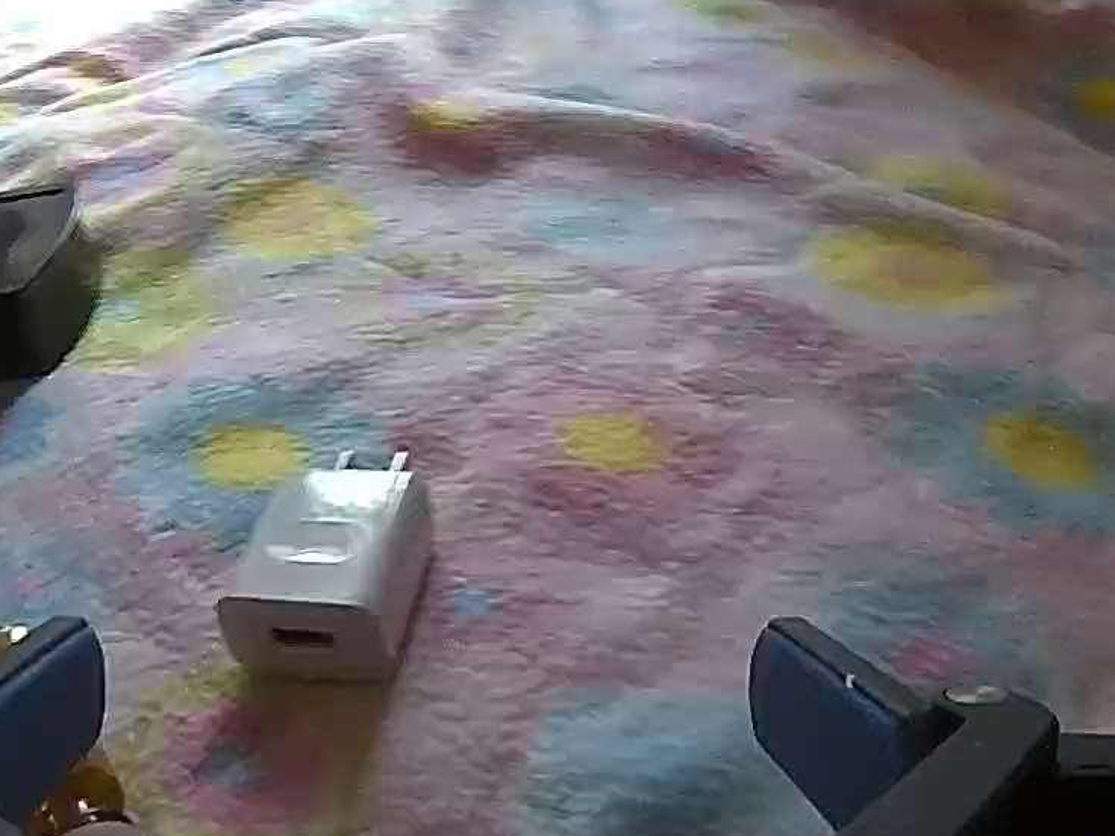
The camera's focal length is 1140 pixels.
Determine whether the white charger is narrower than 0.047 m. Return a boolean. True
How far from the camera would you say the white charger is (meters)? Approximately 0.207 m
